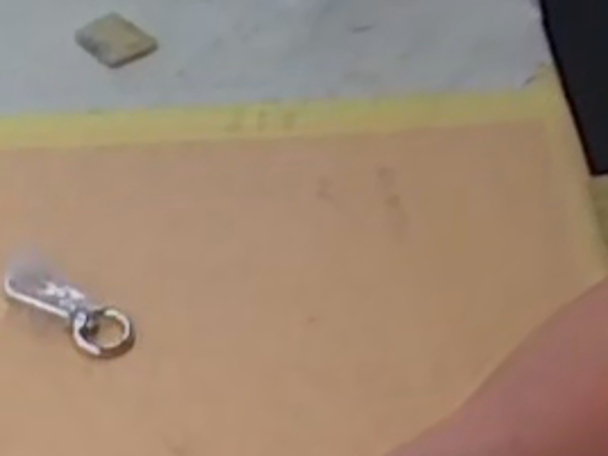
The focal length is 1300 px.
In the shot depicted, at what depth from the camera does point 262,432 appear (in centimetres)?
46.7

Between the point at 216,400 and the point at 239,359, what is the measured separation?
0.078ft

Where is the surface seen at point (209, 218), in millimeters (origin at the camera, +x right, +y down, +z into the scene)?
(-41, -4, 564)

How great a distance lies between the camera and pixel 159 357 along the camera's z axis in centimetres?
49.5

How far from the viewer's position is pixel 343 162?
1.942 ft

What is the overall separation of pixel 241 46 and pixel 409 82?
0.089 meters

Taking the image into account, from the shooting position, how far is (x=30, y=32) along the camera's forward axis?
2.238 ft

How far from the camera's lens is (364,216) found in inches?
22.24

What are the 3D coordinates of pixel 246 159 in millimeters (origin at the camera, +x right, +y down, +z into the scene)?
(-27, -31, 599)

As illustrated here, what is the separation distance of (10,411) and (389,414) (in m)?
0.138

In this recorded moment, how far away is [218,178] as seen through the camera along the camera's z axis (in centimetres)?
58.8

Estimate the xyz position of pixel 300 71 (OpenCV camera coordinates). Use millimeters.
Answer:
(-3, -76, 650)

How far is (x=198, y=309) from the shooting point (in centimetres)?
52.0

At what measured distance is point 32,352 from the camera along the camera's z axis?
494mm

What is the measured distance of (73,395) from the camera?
479 millimetres
